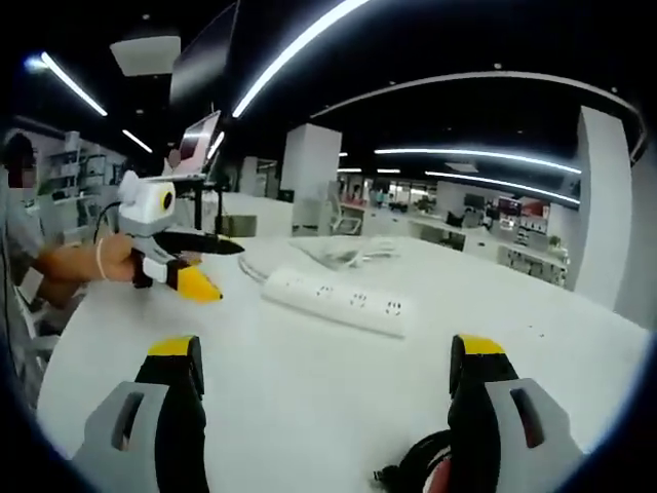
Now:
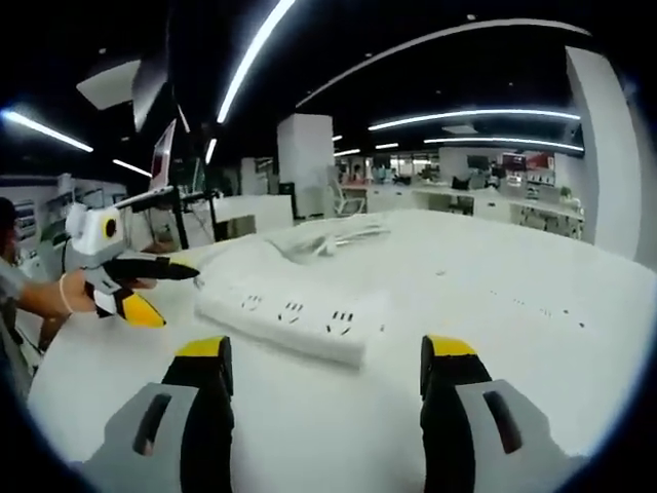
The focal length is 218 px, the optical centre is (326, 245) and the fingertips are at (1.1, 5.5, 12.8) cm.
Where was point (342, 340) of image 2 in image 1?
[395, 320]
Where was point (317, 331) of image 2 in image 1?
[379, 312]
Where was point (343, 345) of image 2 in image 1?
[395, 325]
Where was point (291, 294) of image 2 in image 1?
[351, 289]
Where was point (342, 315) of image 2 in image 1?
[394, 304]
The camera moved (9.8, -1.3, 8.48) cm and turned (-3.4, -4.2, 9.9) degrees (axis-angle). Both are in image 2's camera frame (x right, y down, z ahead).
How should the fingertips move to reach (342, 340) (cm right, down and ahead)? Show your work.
Same point in image 1: (395, 320)
Lens distortion: too large to triangulate
Depth ≈ 14.1 cm
Right of the camera ≈ 1.1 cm
Down from the camera ≈ 6.6 cm
From the fingertips = (right, down, depth) − fingertips = (1.1, 6.6, 14.1) − (1.1, 5.5, 12.8) = (0.0, 1.1, 1.3) cm
Between the fingers? maybe
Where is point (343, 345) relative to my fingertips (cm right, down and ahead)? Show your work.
Same point in image 1: (395, 325)
Lens distortion: too large to triangulate
Depth ≈ 14.0 cm
Right of the camera ≈ 1.2 cm
Down from the camera ≈ 7.0 cm
From the fingertips = (right, down, depth) − fingertips = (1.2, 7.0, 14.0) − (1.1, 5.5, 12.8) = (0.1, 1.5, 1.2) cm
Between the fingers? maybe
